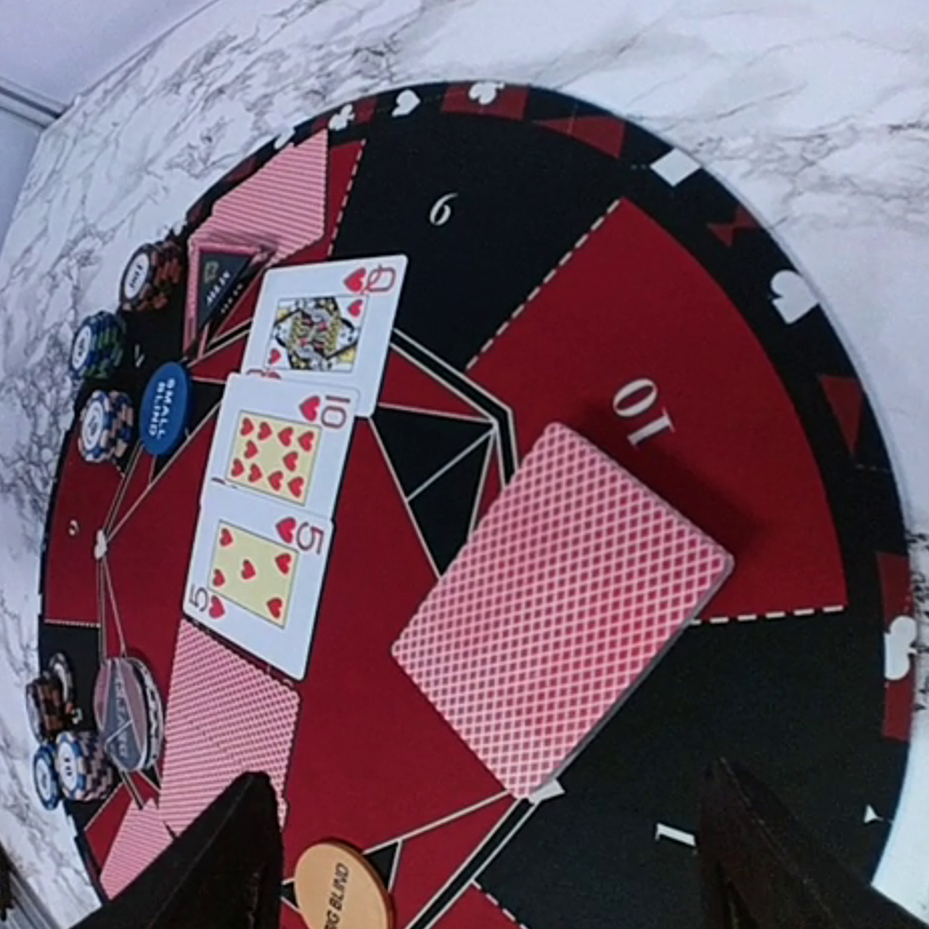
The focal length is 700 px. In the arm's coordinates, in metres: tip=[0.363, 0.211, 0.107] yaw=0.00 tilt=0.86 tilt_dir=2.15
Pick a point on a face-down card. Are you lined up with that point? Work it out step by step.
Face-down card: pixel (562, 606)
Where the gripper would land if lowered vertically: (680, 719)
Gap right in the picture ~ -0.028 m
Gap up in the picture ~ 0.033 m
Picture right, in the arm's axes = (cos(yaw), sin(yaw)) = (cos(0.00), sin(0.00)) = (1.000, 0.000)
Picture up, in the arm's axes = (-sin(yaw), cos(yaw)) = (0.000, 1.000)
Move = gap right * picture right + gap up * picture up = -0.028 * (1.000, 0.000) + 0.033 * (0.000, 1.000) = (-0.028, 0.033) m
New position = tip + move = (0.363, 0.211) + (-0.028, 0.033) = (0.335, 0.244) m
Distance to move = sqrt((-0.028)**2 + 0.033**2) = 0.043 m
Lined up (within 0.02 m)? 0.043 >= 0.02, so no
